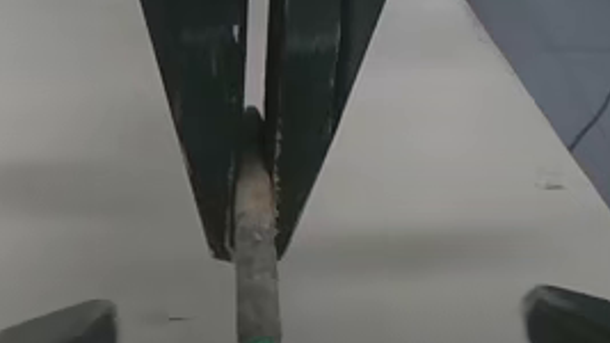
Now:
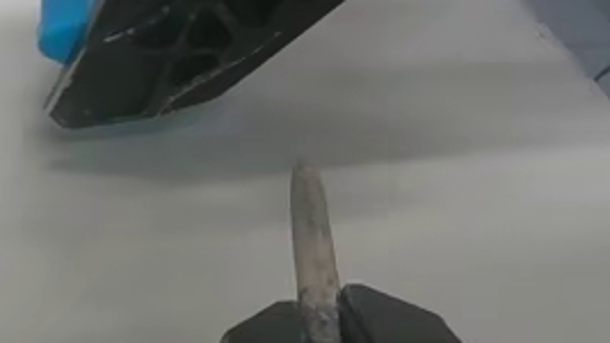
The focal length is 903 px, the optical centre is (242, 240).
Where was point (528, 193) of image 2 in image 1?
[448, 168]
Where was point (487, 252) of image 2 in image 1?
[406, 212]
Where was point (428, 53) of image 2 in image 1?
[382, 55]
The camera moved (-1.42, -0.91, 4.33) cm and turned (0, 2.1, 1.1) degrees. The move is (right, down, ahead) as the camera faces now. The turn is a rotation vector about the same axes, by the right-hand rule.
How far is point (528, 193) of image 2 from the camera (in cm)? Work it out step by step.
Same point in image 1: (448, 168)
Lens distortion: small
Without the rotation = (448, 168) rotated by (0, -2.1, -1.1) degrees = (412, 165)
Parallax in x = 412 - 528 = -116 px
Pixels from centre = 412 - 242 = 170 px
Depth = (focal length · move right - pixels from centre · move ahead) / parallax = (903 · (-1.42) - 170 · 4.33) / (-116) = (-1282.26 - 736.1) / (-116) = -2018.36 / (-116) = 17.4 cm
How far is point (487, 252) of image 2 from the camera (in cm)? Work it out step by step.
Same point in image 1: (406, 212)
Lens distortion: small
Without the rotation = (406, 212) rotated by (0, -2.1, -1.1) degrees = (371, 209)
Parallax in x = 371 - 487 = -116 px
Pixels from centre = 371 - 242 = 129 px
Depth = (focal length · move right - pixels from centre · move ahead) / parallax = (903 · (-1.42) - 129 · 4.33) / (-116) = (-1282.26 - 558.57) / (-116) = -1840.83 / (-116) = 15.9 cm
